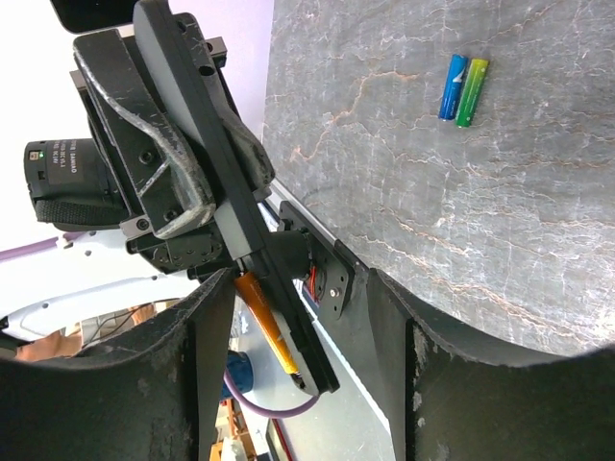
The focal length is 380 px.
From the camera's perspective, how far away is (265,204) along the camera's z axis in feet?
2.026

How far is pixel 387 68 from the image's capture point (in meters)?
0.332

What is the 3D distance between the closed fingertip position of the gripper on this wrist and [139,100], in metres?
0.099

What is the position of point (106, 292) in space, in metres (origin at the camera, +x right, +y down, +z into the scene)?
(-0.200, 0.061, 0.373)

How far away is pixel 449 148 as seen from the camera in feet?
0.904

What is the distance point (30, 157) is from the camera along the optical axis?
24.4 cm

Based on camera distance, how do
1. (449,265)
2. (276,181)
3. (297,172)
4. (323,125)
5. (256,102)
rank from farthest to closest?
(256,102)
(276,181)
(297,172)
(323,125)
(449,265)

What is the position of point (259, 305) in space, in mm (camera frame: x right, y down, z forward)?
(-17, 27, 137)

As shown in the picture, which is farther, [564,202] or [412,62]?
[412,62]

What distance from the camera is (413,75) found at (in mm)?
303

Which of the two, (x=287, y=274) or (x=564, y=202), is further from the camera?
(x=564, y=202)

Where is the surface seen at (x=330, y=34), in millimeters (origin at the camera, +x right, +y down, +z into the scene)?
(27, -220, 417)

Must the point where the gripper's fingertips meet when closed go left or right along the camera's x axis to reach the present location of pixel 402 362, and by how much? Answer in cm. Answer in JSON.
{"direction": "right", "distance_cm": 2.7}

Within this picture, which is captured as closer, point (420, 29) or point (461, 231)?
point (461, 231)

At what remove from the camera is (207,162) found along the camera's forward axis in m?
0.127

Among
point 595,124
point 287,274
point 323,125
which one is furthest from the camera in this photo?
point 323,125

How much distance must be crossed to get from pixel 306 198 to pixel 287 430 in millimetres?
394

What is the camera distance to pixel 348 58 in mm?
387

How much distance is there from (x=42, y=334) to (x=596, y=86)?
0.492 m

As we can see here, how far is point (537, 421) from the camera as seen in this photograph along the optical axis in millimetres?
47

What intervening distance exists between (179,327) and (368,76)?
332mm

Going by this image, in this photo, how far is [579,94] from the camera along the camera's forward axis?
0.640ft

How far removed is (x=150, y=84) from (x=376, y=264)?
264 millimetres

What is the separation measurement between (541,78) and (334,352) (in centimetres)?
34.9

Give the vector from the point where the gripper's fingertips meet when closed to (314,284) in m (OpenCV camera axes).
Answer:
(0.013, 0.048, 0.315)

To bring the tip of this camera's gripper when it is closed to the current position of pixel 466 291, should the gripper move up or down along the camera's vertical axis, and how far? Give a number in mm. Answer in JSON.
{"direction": "down", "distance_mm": 25}

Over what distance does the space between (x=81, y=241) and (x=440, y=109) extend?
0.304 metres
